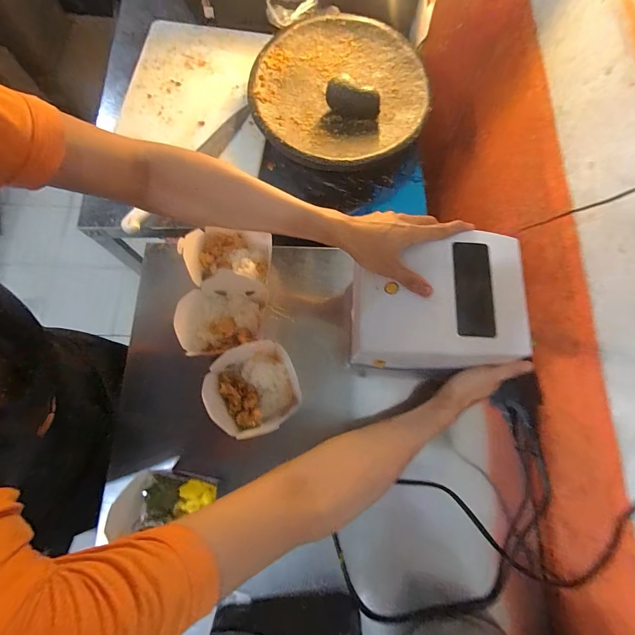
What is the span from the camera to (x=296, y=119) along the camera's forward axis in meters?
0.64

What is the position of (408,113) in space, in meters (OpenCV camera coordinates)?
(0.172, -0.383, 0.640)

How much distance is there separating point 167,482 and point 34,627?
0.32 meters

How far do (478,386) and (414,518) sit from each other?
1.475 ft

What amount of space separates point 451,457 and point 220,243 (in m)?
0.66

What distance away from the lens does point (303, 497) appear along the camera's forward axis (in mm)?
320

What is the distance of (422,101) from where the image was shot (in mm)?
641

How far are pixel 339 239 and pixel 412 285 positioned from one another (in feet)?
0.36

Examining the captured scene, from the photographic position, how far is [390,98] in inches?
26.05

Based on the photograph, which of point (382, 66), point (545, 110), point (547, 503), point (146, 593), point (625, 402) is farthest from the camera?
point (382, 66)

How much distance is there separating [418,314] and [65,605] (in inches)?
15.51

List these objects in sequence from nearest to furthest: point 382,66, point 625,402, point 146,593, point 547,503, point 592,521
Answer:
point 146,593 → point 625,402 → point 592,521 → point 547,503 → point 382,66

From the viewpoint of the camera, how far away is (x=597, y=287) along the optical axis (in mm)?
437

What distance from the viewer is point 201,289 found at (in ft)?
1.71

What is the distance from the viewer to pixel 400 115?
642 mm

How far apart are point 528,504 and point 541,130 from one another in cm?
60.6

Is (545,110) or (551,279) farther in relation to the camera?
(545,110)

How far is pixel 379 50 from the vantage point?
0.68m

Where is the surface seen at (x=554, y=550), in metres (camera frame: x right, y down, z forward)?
(0.331, 0.325, 0.474)

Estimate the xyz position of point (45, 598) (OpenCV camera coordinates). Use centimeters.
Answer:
(-14.2, 14.7, 17.7)

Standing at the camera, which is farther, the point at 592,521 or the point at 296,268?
the point at 296,268

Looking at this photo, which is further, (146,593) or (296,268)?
(296,268)

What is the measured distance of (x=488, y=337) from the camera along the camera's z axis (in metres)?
0.42
